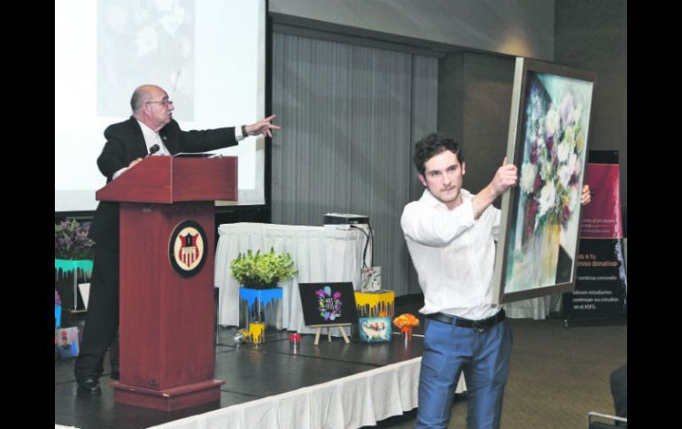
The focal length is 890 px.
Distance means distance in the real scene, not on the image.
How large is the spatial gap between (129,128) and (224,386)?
136cm

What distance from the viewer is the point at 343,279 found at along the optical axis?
6047 mm

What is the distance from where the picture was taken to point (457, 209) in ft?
8.51

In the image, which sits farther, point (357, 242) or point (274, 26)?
point (274, 26)

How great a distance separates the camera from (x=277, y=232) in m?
6.38

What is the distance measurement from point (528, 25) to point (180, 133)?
707cm

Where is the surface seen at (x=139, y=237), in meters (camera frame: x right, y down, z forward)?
(-0.88, 0.10, 3.89)

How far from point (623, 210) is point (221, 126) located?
6.03 m

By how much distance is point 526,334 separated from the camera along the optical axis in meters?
7.85

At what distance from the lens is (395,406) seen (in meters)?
4.87

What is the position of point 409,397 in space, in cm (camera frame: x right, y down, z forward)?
(38, 102, 498)

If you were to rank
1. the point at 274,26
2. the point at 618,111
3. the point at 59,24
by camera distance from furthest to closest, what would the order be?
the point at 618,111 > the point at 274,26 > the point at 59,24

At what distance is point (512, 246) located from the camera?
2.50m

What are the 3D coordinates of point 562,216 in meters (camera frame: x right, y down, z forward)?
(0.67, 0.01, 2.70)

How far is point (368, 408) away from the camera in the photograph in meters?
4.67

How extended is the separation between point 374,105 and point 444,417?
7.08m

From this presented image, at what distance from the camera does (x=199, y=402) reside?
4.01 m

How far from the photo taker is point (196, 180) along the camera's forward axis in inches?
152

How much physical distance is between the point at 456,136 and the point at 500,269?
7.79m

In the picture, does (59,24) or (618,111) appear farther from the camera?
(618,111)

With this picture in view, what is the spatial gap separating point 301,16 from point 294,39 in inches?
27.9

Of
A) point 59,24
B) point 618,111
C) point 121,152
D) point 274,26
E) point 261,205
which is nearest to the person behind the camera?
point 121,152

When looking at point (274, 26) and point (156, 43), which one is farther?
point (274, 26)
